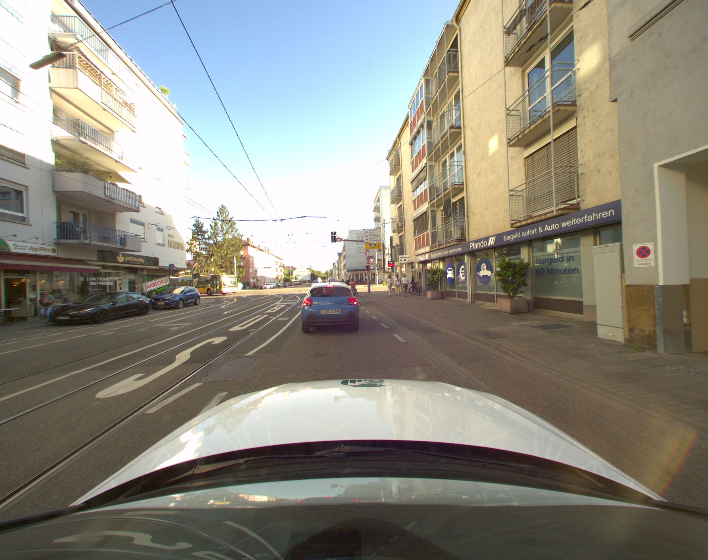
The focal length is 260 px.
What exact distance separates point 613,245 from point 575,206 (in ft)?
9.18

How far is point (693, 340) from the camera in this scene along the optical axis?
4477 mm

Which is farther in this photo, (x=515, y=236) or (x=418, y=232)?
(x=418, y=232)

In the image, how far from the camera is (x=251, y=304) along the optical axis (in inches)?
737

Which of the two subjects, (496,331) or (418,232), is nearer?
(496,331)

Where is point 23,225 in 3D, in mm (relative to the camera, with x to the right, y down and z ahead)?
(-16197, -2514, 12769)

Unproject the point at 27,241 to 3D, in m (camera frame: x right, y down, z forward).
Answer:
(-16.22, -1.77, 12.96)

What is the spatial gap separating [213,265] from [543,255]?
2577 inches

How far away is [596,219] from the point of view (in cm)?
629

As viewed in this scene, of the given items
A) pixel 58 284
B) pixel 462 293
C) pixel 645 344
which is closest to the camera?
pixel 645 344

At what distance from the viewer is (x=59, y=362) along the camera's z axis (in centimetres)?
552

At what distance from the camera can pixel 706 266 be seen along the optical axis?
4540 millimetres

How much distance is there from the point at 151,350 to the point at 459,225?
44.0ft

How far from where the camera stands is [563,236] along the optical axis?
29.7 ft

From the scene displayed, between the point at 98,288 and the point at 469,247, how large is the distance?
27.3 m

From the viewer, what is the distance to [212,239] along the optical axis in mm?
59470

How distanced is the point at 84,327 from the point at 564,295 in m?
18.7

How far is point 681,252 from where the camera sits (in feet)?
14.5

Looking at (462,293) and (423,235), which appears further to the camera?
(423,235)

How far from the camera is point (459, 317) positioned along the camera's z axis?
8.99 metres

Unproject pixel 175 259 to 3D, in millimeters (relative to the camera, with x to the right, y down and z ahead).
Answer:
(-17571, -1802, 25343)

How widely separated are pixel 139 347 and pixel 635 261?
1066 cm

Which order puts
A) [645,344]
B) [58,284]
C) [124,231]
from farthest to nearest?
[124,231], [58,284], [645,344]
